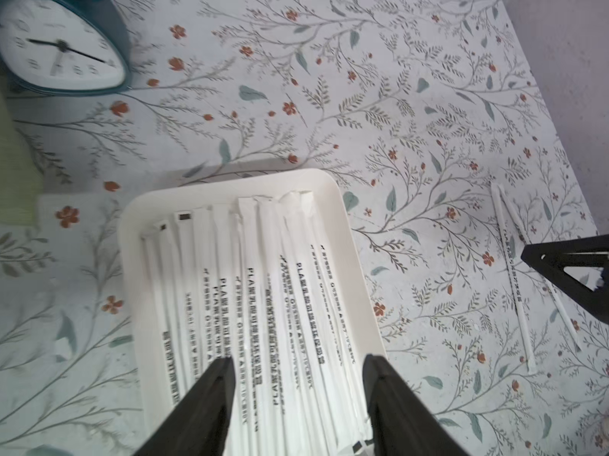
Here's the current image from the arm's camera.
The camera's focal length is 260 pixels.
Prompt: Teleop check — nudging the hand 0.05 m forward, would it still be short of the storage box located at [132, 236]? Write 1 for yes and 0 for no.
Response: 1

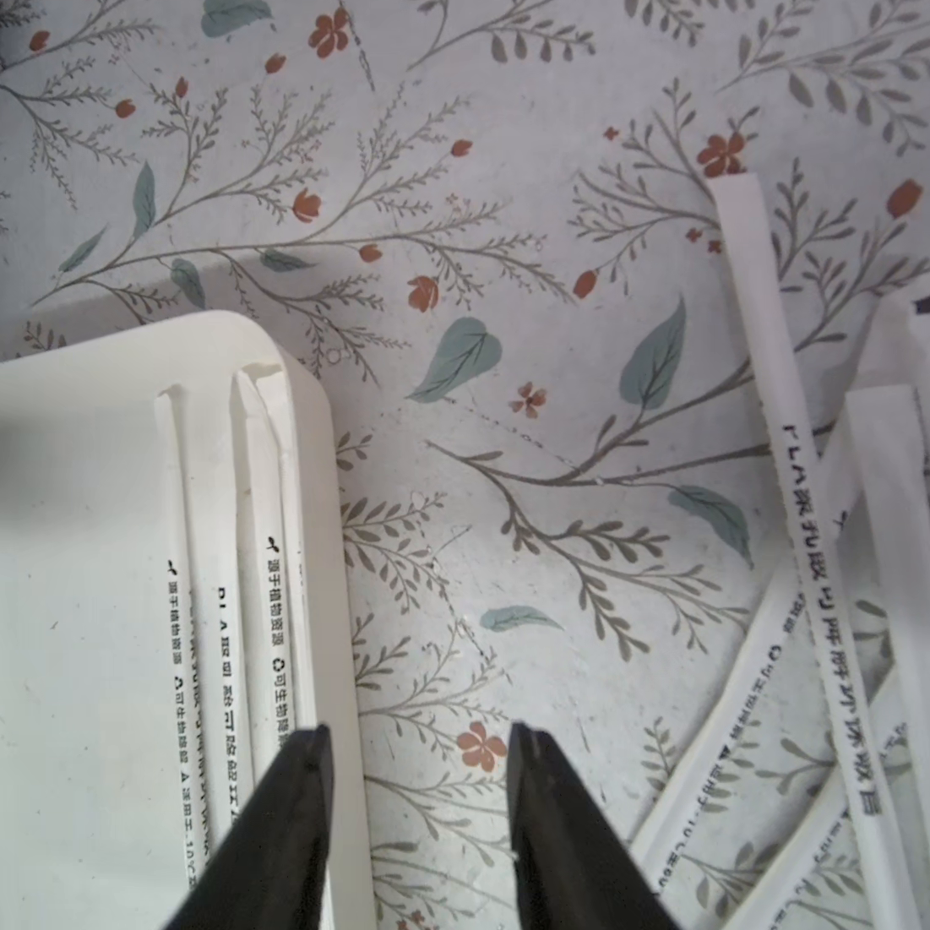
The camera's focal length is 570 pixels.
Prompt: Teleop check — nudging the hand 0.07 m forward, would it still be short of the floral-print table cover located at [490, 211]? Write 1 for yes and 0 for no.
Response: 1

